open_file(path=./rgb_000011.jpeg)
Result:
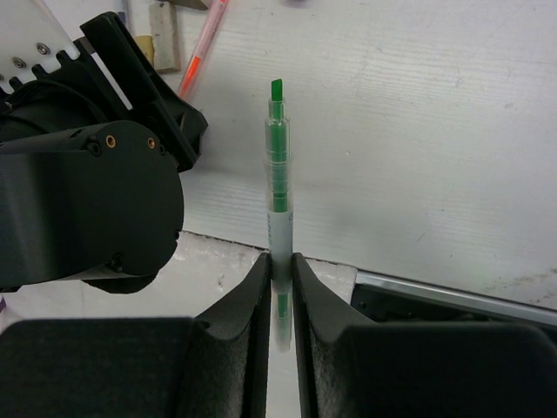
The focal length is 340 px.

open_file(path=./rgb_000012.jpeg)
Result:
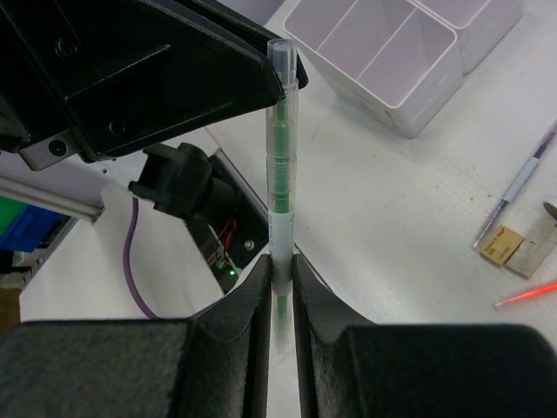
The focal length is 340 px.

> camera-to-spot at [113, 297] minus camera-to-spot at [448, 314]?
Roughly 0.277 metres.
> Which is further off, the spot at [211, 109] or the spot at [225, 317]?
The spot at [211, 109].
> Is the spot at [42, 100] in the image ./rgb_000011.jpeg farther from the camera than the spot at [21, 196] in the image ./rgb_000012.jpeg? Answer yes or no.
No.
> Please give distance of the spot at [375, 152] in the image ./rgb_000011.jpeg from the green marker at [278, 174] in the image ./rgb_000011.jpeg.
Roughly 0.177 metres.
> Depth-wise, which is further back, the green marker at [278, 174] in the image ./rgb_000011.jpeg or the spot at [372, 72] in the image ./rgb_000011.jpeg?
The spot at [372, 72] in the image ./rgb_000011.jpeg.
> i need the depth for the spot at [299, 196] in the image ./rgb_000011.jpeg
Roughly 0.300 metres.
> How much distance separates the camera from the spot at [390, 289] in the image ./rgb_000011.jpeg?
Roughly 0.291 metres.
